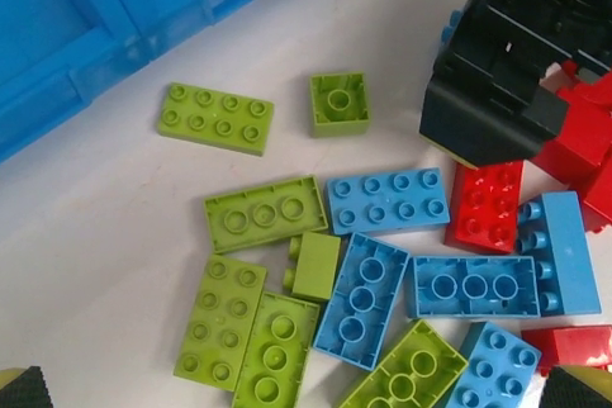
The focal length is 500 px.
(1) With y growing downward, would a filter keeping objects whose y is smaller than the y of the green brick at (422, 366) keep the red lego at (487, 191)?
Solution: yes
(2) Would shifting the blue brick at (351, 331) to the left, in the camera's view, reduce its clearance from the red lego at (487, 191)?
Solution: no
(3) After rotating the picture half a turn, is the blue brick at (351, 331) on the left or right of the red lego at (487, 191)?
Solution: right
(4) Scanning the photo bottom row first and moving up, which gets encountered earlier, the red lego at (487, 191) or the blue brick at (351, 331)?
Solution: the blue brick
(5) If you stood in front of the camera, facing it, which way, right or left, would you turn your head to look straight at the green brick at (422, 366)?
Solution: left
